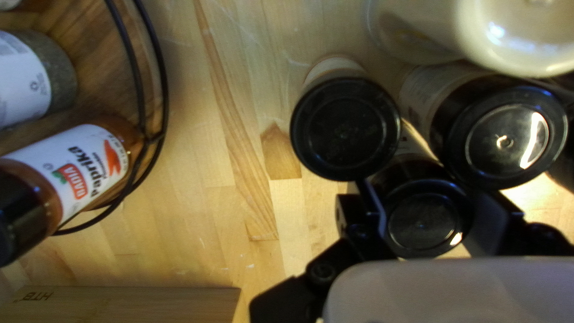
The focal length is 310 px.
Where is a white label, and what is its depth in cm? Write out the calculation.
Location: (80, 159)
Edge pixels: (51, 136), (97, 197)
Span in the image = sqrt((97 - 51)^2 + (197 - 136)^2) = 76 px
Actual span: about 4.1 cm
Depth = focal length * actual span / span in the image = 310 * 4.1 / 76 = 16.7 cm
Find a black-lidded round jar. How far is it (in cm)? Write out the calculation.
Location: (345, 122)
Edge pixels: (297, 103), (397, 140)
Span in the image = sqrt((397 - 297)^2 + (140 - 103)^2) = 107 px
Actual span: about 4.3 cm
Depth = focal length * actual span / span in the image = 310 * 4.3 / 107 = 12.5 cm
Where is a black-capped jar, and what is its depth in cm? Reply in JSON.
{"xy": [427, 204], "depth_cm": 13.4}
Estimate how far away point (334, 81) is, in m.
0.119
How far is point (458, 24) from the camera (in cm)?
8.1
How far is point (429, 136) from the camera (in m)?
0.139
